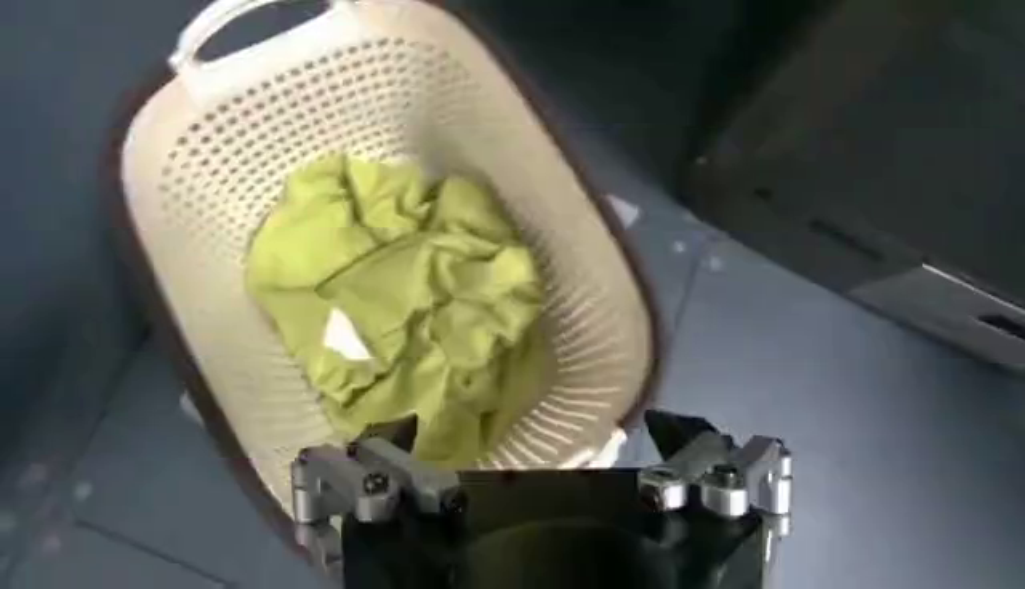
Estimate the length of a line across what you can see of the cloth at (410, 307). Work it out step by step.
Physical size ≈ 30.3 cm
Endpoints: (246, 258), (538, 347)
Size in pixels = √((538 - 246)² + (347 - 258)²) = 305 px
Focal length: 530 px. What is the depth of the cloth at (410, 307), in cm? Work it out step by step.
Distance from the camera = focal length × physical size / size in pixels = 530 × 30.3 / 305 = 52.7 cm
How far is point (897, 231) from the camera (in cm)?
48.2
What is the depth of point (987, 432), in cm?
60.0
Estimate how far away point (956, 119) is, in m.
0.36
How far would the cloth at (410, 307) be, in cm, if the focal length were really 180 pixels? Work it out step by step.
Distance from the camera = focal length × physical size / size in pixels = 180 × 30.3 / 305 = 17.9 cm
